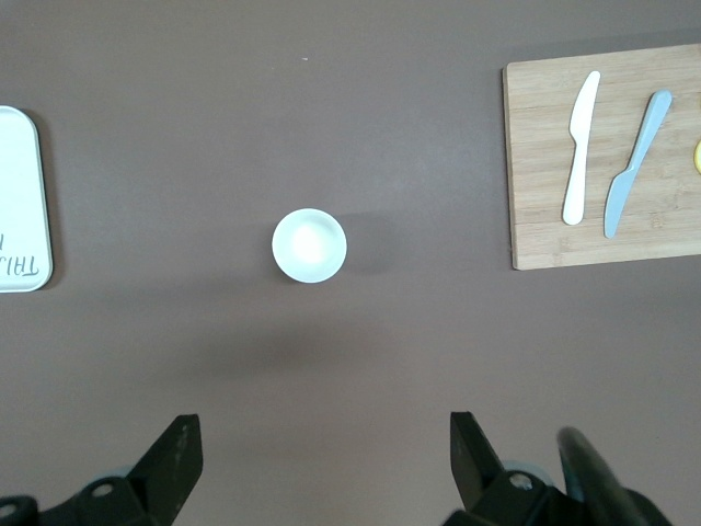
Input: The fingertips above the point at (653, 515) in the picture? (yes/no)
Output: Yes.
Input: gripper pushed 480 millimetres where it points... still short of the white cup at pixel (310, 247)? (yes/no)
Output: no
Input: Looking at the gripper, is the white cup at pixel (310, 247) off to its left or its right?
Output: I'm going with left.
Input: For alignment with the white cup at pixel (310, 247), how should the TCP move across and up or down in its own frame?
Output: Move 32 millimetres to the left and 44 millimetres up.
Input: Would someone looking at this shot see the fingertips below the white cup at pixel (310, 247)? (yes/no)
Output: Yes.
